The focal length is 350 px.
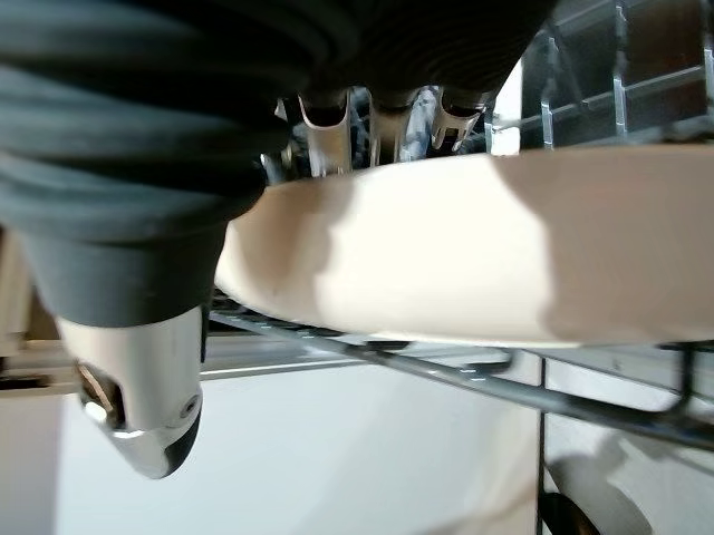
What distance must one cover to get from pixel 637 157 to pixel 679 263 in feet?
0.072

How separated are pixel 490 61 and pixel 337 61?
0.035 metres

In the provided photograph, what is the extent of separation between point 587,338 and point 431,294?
0.106 ft

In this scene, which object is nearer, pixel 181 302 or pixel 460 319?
pixel 181 302

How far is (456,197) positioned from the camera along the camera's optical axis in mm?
75

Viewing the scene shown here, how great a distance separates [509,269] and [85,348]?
0.080 metres

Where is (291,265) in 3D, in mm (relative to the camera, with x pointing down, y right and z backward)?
(-4, -14, -97)

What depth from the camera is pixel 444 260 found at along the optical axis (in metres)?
0.079

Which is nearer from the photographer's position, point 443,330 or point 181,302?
point 181,302

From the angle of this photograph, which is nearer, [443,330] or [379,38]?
[379,38]

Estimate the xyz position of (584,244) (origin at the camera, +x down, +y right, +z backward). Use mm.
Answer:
(-7, 44, -66)

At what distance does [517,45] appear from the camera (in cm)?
6.0

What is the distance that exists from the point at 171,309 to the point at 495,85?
0.086m

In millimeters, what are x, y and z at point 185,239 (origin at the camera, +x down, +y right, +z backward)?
(-6, -22, -49)

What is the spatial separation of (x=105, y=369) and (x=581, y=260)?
9.0 centimetres

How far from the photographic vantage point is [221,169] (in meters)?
0.048

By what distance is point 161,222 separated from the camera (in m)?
0.046

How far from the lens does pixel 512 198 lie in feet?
0.227

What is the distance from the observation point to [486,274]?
0.246 feet

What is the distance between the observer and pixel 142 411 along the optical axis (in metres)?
0.075

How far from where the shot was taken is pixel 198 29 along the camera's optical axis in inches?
1.24
